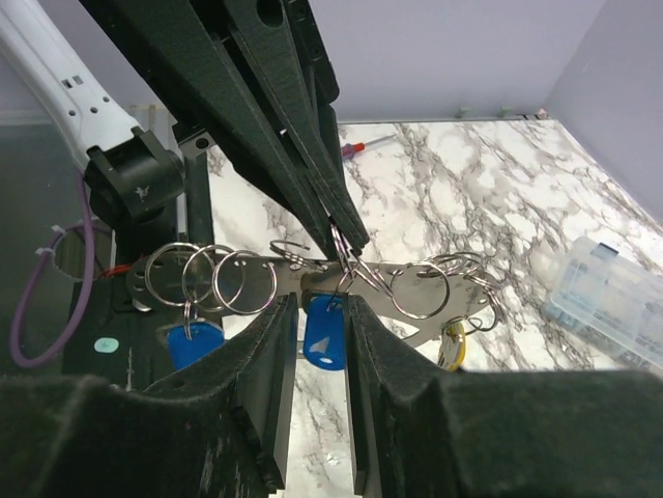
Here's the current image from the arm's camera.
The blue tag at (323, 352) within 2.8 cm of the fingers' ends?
yes
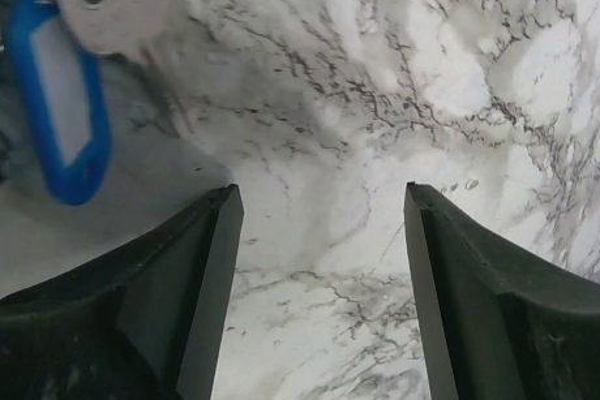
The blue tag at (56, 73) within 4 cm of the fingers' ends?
no
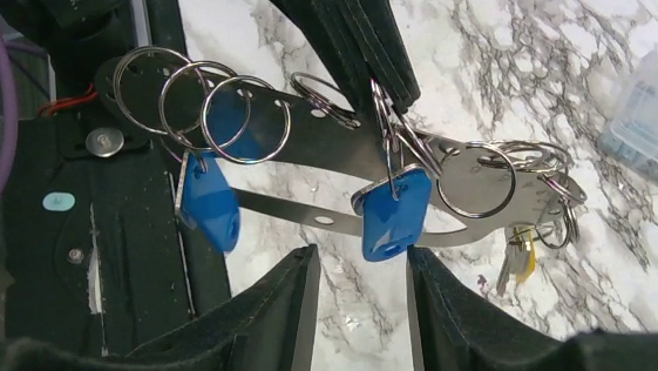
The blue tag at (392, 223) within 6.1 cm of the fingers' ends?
yes
